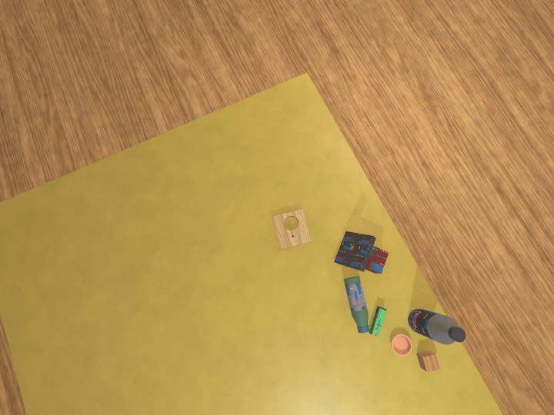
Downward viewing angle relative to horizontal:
78 degrees
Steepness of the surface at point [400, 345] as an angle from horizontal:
0 degrees
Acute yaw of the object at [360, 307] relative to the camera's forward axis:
10 degrees
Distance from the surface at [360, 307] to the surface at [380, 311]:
2.5 inches
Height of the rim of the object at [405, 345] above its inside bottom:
0.4 inches
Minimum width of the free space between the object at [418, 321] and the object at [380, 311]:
2.7 inches
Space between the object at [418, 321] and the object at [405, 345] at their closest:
0.9 inches
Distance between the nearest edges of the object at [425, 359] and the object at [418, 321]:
1.7 inches
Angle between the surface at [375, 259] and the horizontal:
0 degrees
